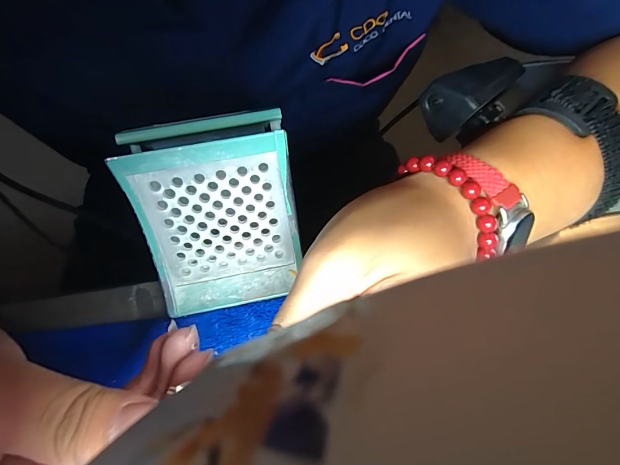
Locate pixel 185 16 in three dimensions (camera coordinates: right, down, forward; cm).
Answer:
(-7.7, -13.4, 22.9)

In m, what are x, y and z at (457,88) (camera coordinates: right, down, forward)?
(0.082, -0.080, 0.205)

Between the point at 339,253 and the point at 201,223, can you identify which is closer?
the point at 339,253

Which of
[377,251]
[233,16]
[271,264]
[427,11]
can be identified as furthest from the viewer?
[427,11]

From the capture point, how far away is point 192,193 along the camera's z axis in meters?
0.175

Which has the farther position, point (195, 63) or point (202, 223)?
point (195, 63)

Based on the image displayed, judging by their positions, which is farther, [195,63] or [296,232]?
[195,63]

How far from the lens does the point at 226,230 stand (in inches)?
7.42

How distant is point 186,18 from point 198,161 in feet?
0.417

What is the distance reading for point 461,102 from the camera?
20.6 cm

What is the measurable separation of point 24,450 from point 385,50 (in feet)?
0.960

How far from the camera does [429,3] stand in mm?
242

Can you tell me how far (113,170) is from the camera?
0.503 ft

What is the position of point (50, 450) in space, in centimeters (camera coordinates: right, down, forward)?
(-7.0, 5.9, 10.0)

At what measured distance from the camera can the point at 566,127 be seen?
179 millimetres

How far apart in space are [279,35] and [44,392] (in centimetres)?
21.2

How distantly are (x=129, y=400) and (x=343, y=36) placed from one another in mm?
241

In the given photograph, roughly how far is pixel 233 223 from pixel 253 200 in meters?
0.017

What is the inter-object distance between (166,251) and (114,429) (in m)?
0.097

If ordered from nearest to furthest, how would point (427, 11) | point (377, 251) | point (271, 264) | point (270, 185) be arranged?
point (377, 251), point (270, 185), point (271, 264), point (427, 11)

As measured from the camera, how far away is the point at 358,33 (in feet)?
0.814

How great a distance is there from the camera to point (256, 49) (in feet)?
0.762

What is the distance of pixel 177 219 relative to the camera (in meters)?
0.179
